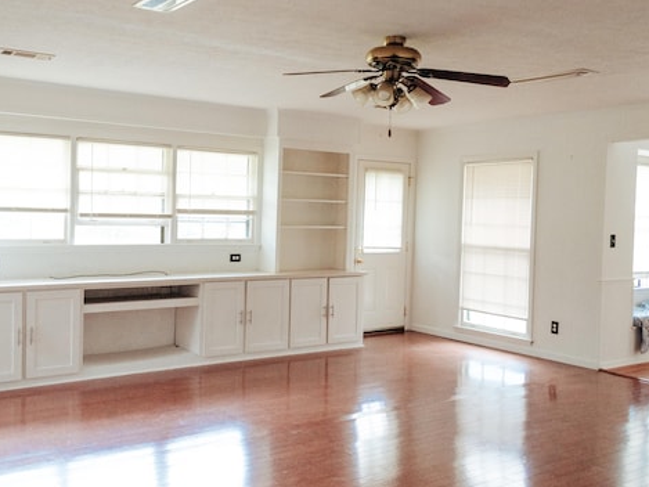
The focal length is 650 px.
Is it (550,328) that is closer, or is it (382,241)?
(550,328)

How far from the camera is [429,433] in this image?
4344 mm

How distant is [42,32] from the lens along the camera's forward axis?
3854 mm

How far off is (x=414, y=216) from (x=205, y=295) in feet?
10.6

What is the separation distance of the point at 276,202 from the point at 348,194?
0.92 meters

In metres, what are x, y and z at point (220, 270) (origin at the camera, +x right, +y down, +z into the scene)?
(-1.08, 0.28, 6.72)

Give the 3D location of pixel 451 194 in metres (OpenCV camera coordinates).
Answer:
(1.50, -0.58, 7.74)

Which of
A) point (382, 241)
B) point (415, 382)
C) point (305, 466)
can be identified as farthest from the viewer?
point (382, 241)

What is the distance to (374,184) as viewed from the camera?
7830 millimetres

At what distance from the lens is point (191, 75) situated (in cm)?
502

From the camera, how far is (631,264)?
6.51m

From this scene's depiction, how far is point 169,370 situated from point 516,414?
9.71ft

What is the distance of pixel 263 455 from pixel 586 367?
3812mm

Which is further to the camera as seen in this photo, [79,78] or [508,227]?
[508,227]

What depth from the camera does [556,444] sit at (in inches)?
166

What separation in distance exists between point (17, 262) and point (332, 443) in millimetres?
3275

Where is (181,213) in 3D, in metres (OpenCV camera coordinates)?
(-1.43, -0.30, 6.42)

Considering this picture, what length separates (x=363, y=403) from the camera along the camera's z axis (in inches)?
197

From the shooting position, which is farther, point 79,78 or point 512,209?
point 512,209

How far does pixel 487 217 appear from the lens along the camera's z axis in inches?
290

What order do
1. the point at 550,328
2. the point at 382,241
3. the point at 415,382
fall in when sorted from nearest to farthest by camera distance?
1. the point at 415,382
2. the point at 550,328
3. the point at 382,241

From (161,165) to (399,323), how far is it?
3.61 meters

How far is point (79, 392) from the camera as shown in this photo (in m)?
5.03
